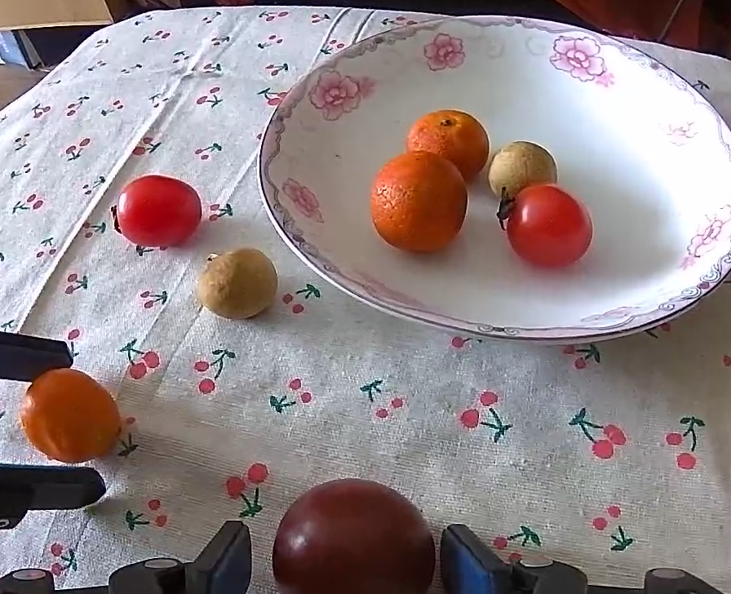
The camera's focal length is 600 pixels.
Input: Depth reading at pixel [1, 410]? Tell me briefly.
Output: The estimated depth of pixel [1, 410] from the camera is 19.5 cm.
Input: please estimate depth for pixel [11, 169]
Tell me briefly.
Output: The range from the camera to pixel [11, 169] is 28.5 cm.
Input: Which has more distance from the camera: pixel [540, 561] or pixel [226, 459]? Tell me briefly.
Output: Out of pixel [226, 459] and pixel [540, 561], the one further from the camera is pixel [226, 459].
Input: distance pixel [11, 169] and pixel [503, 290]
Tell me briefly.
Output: The distance of pixel [11, 169] from pixel [503, 290] is about 26.2 cm.
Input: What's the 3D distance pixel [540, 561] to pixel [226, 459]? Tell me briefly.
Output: distance from pixel [540, 561] to pixel [226, 459] is roughly 9.8 cm
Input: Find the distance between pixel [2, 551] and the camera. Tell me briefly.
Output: Pixel [2, 551] is at a depth of 16.3 cm.
